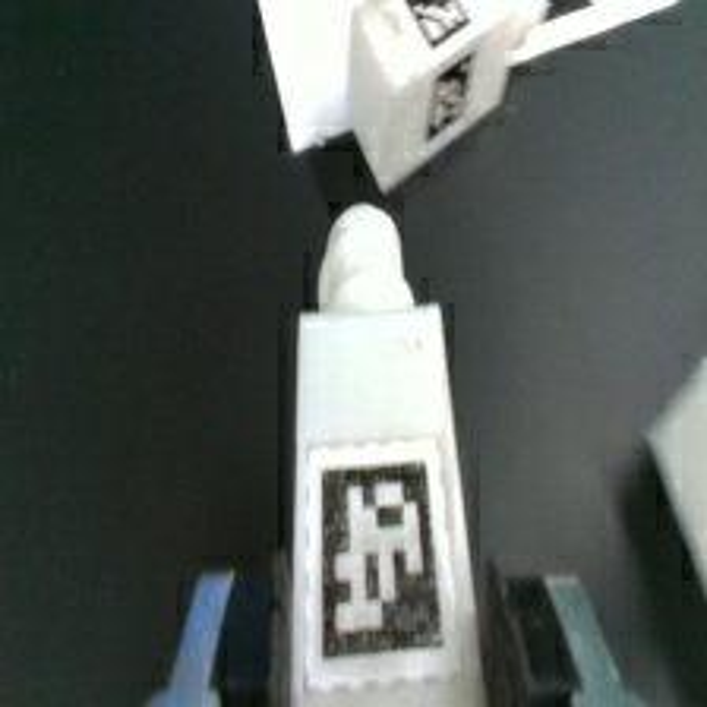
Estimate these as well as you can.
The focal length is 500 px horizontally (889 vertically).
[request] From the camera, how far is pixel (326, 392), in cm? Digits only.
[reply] 9.5
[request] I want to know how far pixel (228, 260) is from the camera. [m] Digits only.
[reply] 0.193
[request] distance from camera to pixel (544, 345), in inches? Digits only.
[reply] 7.5
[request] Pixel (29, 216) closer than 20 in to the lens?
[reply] yes
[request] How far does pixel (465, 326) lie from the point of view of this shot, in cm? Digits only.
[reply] 19.0
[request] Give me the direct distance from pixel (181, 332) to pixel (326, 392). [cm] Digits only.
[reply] 10.5
